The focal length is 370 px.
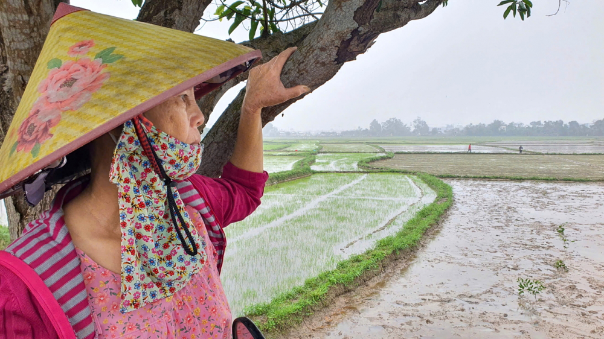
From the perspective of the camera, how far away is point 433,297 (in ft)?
15.2

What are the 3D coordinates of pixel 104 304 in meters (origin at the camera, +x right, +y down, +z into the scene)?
(-0.41, 0.28, 0.77)

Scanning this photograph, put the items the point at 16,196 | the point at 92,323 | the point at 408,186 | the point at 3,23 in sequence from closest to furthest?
the point at 92,323 < the point at 3,23 < the point at 16,196 < the point at 408,186

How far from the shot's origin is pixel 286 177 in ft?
41.0

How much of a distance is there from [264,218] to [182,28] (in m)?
6.75

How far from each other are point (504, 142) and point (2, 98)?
4604 cm

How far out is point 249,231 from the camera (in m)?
7.06

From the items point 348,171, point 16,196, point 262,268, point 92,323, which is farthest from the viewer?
point 348,171

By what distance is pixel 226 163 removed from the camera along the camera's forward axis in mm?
1339

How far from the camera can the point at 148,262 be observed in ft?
2.73

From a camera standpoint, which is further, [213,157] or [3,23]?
[213,157]

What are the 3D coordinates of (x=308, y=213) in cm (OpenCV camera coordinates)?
(16, 98, 838)

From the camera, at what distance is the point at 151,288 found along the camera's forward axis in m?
0.83

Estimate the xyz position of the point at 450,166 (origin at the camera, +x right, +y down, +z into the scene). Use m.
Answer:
(6.57, -0.15, 16.55)

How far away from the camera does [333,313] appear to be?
4172 millimetres

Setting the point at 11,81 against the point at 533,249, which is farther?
the point at 533,249

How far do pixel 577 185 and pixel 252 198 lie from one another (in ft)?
45.8

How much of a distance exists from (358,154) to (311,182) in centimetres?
1064

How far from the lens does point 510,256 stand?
5988 mm

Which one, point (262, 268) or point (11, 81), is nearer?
point (11, 81)

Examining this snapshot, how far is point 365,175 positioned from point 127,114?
13545mm

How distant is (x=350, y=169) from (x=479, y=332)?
11.6m

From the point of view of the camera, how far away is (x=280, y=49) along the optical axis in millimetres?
1598
